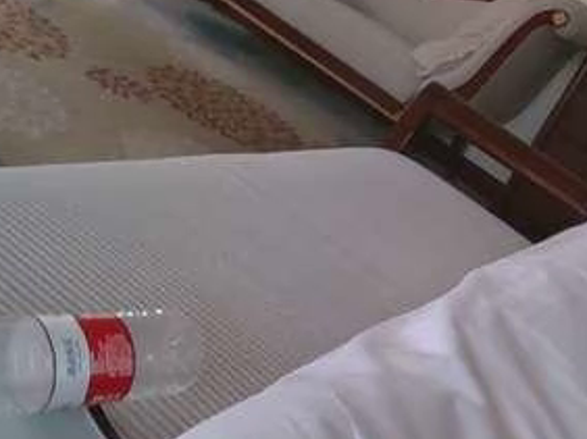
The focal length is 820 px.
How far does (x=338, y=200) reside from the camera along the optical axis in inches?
49.52

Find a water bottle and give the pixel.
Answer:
[26,363]

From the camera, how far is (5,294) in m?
0.686

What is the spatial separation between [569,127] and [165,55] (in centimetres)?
149.0

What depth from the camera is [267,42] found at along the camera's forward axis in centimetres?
397.0

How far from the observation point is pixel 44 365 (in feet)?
1.769

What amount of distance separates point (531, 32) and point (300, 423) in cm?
267.4

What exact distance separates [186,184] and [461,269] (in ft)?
1.449

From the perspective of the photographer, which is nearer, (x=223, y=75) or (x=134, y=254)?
(x=134, y=254)

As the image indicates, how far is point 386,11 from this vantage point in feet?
12.280

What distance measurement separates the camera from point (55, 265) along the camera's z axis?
0.755 m

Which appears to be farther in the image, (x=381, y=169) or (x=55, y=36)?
(x=55, y=36)

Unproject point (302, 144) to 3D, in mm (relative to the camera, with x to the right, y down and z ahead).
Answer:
(40, -256, 2939)

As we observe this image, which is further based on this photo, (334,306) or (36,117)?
(36,117)

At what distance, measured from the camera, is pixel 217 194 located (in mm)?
1066

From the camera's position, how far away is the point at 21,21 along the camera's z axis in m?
2.680

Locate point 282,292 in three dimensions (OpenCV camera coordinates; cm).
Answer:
(-1.1, 8.0, 90.5)

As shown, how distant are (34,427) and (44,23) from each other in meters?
2.412
